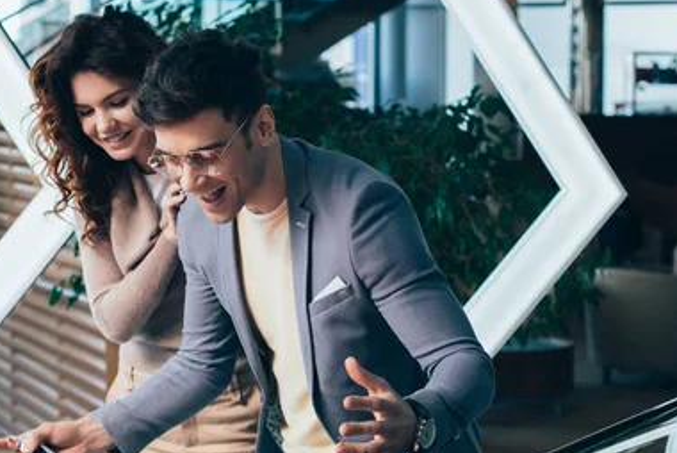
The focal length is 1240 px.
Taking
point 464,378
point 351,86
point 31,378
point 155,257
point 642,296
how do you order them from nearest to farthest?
point 464,378 → point 155,257 → point 351,86 → point 31,378 → point 642,296

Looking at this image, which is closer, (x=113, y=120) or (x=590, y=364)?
(x=113, y=120)

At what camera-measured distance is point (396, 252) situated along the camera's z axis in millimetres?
1679

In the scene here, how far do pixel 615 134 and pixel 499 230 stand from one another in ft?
18.8

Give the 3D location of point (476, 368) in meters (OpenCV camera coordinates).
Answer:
(0.18, 0.19, 1.62)

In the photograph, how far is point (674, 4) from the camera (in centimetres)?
1580

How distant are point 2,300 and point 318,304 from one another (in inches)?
47.9

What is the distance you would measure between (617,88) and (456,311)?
940 cm

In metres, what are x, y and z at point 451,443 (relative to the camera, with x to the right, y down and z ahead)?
(0.15, 0.29, 1.68)

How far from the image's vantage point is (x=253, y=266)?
1.83 metres

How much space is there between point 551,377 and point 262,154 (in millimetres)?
4611

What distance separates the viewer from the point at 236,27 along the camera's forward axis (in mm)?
4587

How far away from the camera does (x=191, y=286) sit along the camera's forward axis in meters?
1.93

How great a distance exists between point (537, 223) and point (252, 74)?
45.2 inches

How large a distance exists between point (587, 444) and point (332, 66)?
3311mm

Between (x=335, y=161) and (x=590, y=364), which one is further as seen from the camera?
(x=590, y=364)

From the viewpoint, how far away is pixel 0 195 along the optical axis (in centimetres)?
577

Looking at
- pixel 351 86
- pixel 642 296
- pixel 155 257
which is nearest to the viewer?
pixel 155 257

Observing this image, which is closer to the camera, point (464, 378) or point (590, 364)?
point (464, 378)

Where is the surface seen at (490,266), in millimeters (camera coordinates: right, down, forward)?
(539, 142, 4386)

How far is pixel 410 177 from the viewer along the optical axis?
14.0 feet

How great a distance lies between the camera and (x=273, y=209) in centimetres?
180

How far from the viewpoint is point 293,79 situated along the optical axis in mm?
4833
